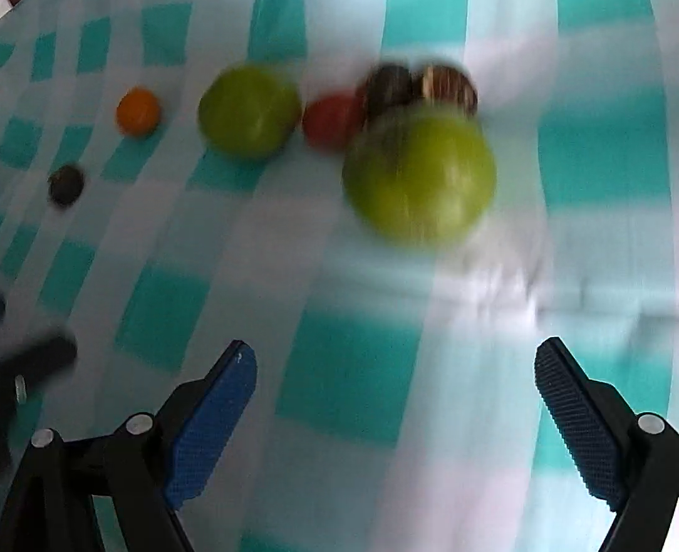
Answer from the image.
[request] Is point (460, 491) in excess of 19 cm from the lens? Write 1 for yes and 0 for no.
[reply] 0
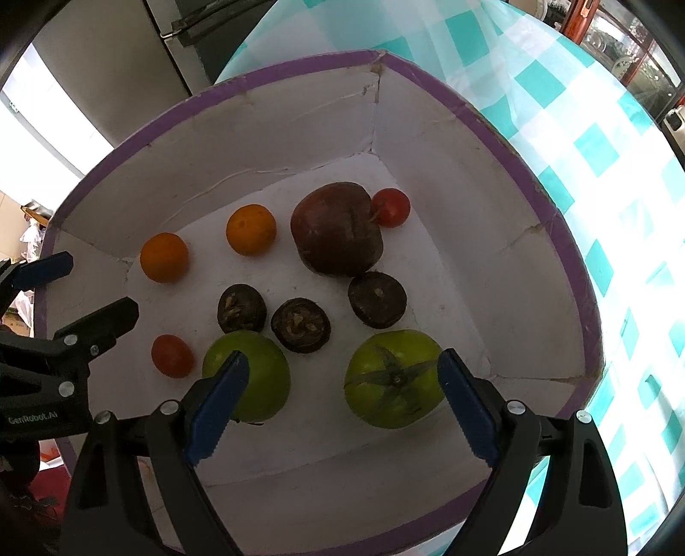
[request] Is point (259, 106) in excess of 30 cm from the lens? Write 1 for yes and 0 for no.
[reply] 0
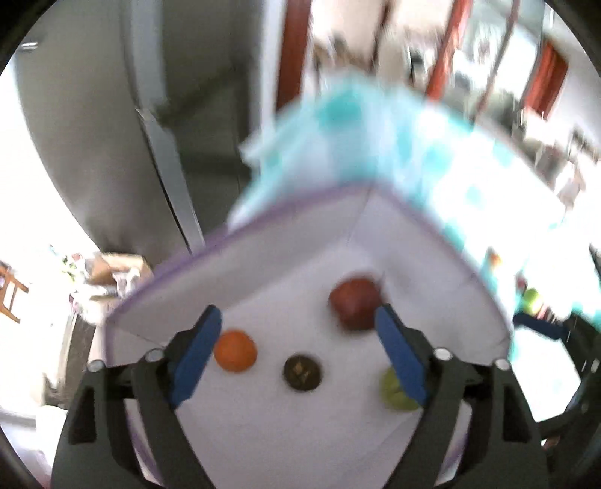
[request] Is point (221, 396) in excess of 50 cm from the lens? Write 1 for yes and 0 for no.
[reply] 0
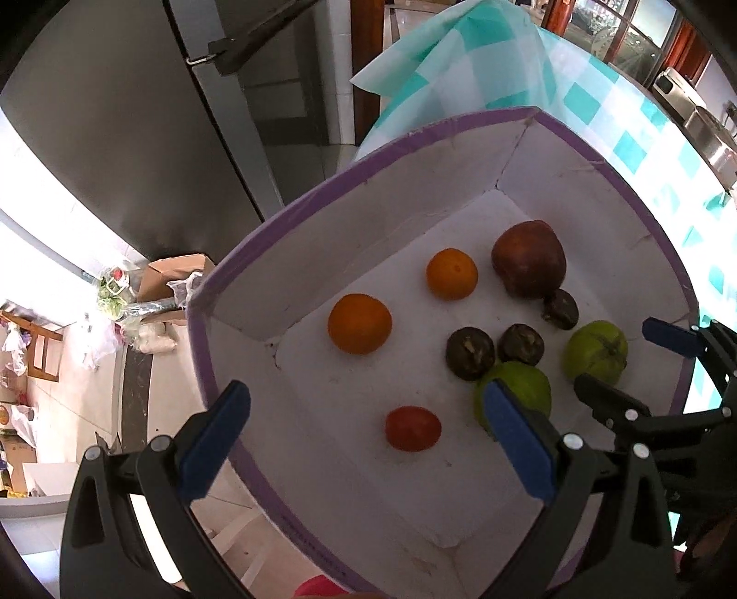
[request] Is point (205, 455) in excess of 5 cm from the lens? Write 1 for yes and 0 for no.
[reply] 1
